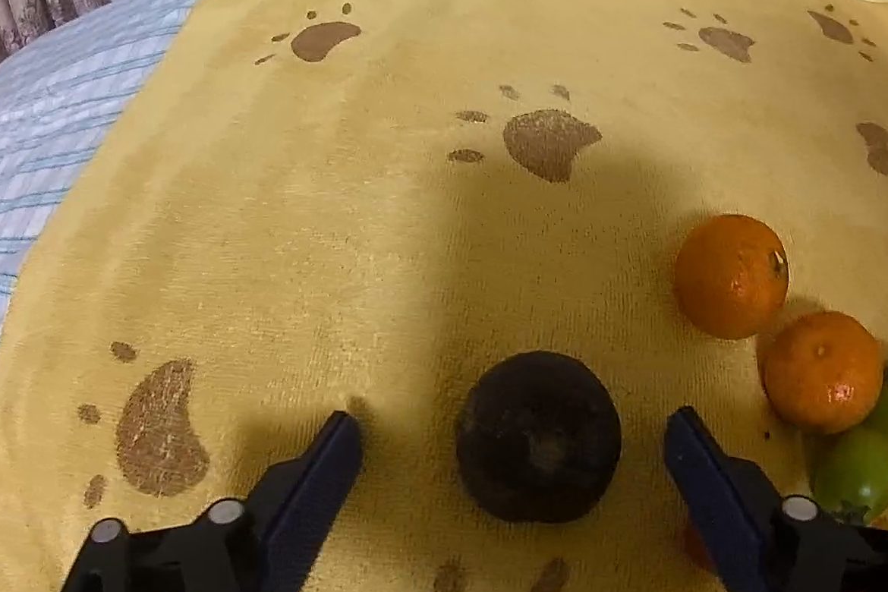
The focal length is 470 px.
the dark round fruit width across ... 37 mm.
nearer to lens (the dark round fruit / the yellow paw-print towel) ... The dark round fruit.
